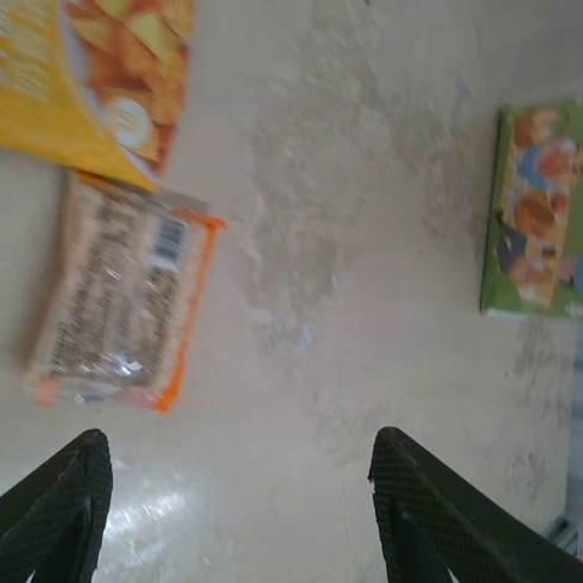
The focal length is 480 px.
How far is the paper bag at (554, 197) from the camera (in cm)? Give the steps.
Physical size ≈ 19.0 cm
Edge pixels: (554, 102), (554, 315)
Apparent size = 315 - 102 = 213 px
Distance from the camera = focal length * physical size / apparent size = 480 * 19.0 / 213 = 42.8 cm
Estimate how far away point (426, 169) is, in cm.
38.6
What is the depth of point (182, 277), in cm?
22.6
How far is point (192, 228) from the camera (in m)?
0.228
